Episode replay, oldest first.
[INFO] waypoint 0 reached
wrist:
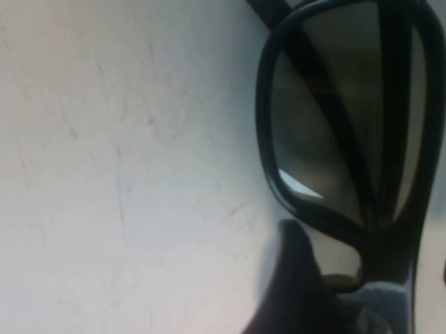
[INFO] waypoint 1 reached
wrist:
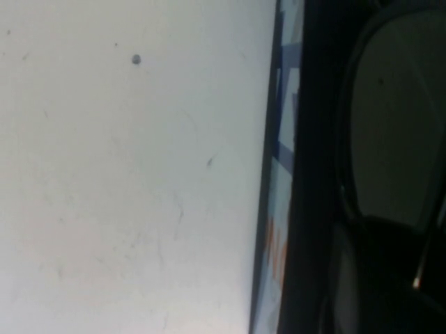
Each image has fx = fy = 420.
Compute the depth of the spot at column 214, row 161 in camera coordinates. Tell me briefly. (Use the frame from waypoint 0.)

Roughly 136 mm.

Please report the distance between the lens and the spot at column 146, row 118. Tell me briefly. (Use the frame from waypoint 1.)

Around 159 mm.

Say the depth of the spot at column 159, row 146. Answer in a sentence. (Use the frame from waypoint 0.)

The depth is 135 mm.

